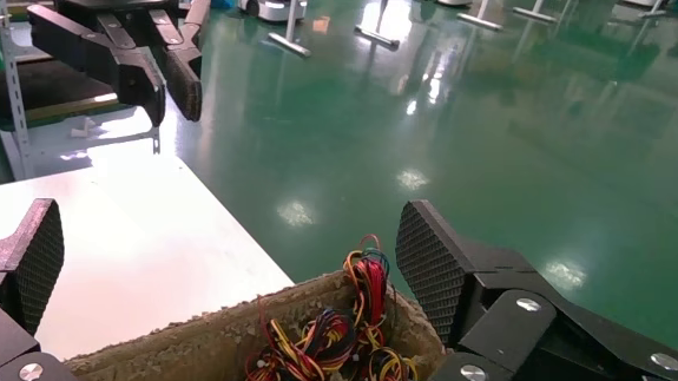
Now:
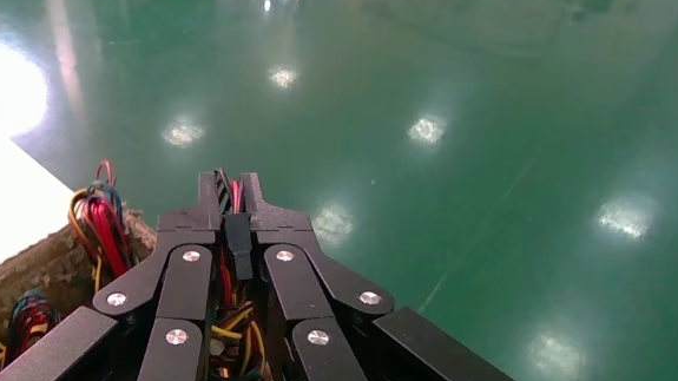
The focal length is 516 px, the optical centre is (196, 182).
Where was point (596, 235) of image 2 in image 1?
out of view
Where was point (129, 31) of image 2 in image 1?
[282, 109]
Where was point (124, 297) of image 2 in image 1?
[522, 308]
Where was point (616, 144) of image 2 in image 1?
out of view
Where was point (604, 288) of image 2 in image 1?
out of view
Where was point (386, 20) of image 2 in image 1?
[540, 150]
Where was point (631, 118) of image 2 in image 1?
out of view
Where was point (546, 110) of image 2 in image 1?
out of view
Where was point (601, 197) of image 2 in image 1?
out of view
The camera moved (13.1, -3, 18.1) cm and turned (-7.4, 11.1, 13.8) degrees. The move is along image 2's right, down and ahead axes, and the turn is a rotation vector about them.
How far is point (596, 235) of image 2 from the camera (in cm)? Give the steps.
Match in image 1: out of view, so can't triangulate
Depth by eye ≈ 161.9 cm
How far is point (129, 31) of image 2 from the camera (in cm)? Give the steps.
Match in image 1: (282, 109)
Lens distortion: small
Corrected for the turn = (282, 109) rotated by (7.4, -11.1, -13.8) degrees = (155, 34)
Disparity in x = 155 − 129 = 26 px
Pixels from centre = 155 − 196 = -41 px
Depth = (focal length × move right − pixels from centre × move ahead) / disparity = (516 × 13.1 − (-41) × 18.1) / 26 = (6759.6 − (-742.1)) / 26 = 7501.7 / 26 = 288.5 cm
